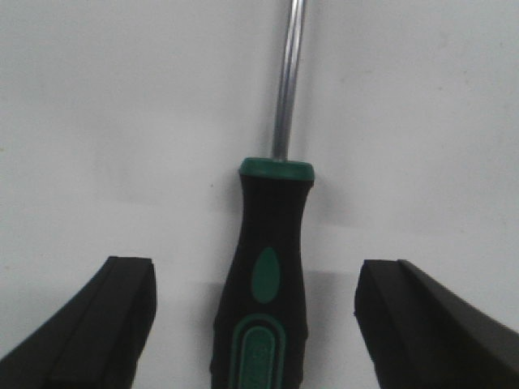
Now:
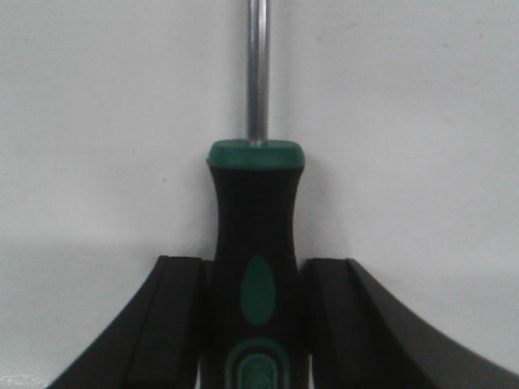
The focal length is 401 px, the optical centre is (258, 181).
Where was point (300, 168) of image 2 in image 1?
[310, 181]
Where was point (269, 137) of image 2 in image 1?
[289, 158]
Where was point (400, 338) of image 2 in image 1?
on the gripper
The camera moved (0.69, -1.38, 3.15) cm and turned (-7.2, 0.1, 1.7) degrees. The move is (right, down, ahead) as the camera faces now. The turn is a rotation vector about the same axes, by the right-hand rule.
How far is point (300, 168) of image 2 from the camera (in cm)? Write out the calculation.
Match in image 1: (310, 181)
Lens distortion: small
Without the rotation = (310, 181) rotated by (7.2, -0.1, -1.7) degrees = (309, 129)
Shift in y = 129 - 168 = -39 px
Pixels from centre = 129 - 181 = -52 px
Depth = (focal length · move down - pixels from centre · move ahead) / shift = (401 · (-1.38) - (-52) · 3.15) / (-39) = (-553.38 - (-163.8)) / (-39) = -389.58 / (-39) = 10.0 cm
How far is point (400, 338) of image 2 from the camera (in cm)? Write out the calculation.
Match in image 1: it moves with the camera, so can't triangulate
Depth ≈ 7.0 cm
